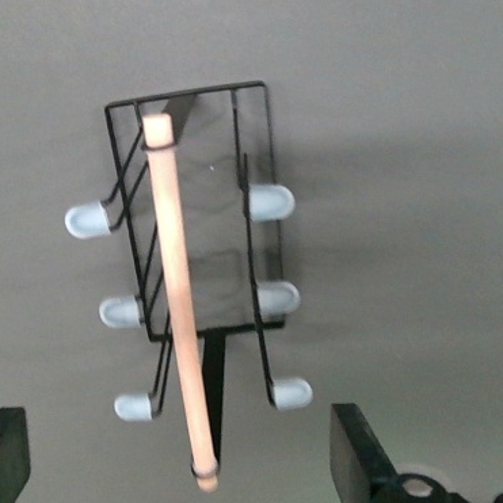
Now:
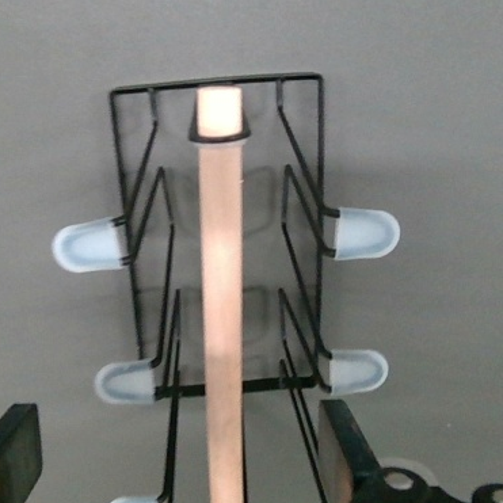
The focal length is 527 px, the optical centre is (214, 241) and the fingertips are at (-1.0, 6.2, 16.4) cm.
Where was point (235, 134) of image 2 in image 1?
[169, 144]
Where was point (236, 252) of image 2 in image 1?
[178, 229]
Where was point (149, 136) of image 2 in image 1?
[136, 138]
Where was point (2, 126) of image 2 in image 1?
[26, 137]
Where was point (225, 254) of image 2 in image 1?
[171, 231]
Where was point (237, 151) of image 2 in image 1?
[172, 154]
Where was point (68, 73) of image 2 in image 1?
[73, 94]
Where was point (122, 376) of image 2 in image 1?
[117, 307]
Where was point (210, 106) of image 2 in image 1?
[150, 126]
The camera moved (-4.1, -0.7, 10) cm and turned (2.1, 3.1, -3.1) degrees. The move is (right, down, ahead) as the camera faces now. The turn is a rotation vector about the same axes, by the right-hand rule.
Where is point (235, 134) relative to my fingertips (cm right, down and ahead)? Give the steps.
In image 1: (169, 144)
Lens distortion: small
With the camera's turn undone = (169, 144) rotated by (-2.1, -3.1, 3.1) degrees = (145, 160)
Shift in x = 145 - 235 = -90 px
Pixels from centre = 145 - 214 = -69 px
Depth = (focal length * move right - pixels from centre * move ahead) / shift = (527 * (-4.1) - (-69) * 10) / (-90) = (-2160.7 - (-690)) / (-90) = -1470.7 / (-90) = 16.3 cm
Right of the camera = (x - centre x) * depth / focal length = (235 - 214) * 16.3 / 527 = 0.6 cm
Down from the camera = (y - centre y) * depth / focal length = (134 - 241) * 16.3 / 527 = -3.3 cm
Offset = (right, down, depth) - fingertips = (0.6, -3.3, 16.3) - (-1.0, 6.2, 16.4) = (1.6, -9.5, -0.1) cm
If I closed now, would that point be between the fingertips? no
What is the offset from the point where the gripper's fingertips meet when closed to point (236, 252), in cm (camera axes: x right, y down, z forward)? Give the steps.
In image 1: (178, 229)
Lens distortion: small
With the camera's turn undone = (178, 229) rotated by (-2.1, -3.1, 3.1) degrees = (149, 246)
Shift in x = 149 - 236 = -87 px
Pixels from centre = 149 - 214 = -65 px
Depth = (focal length * move right - pixels from centre * move ahead) / shift = (527 * (-4.1) - (-65) * 10) / (-87) = (-2160.7 - (-650)) / (-87) = -1510.7 / (-87) = 17.4 cm
Right of the camera = (x - centre x) * depth / focal length = (236 - 214) * 17.4 / 527 = 0.7 cm
Down from the camera = (y - centre y) * depth / focal length = (252 - 241) * 17.4 / 527 = 0.4 cm
Offset = (right, down, depth) - fingertips = (0.7, 0.4, 17.4) - (-1.0, 6.2, 16.4) = (1.7, -5.8, 1.0) cm
If I closed now, would that point be between the fingertips? no
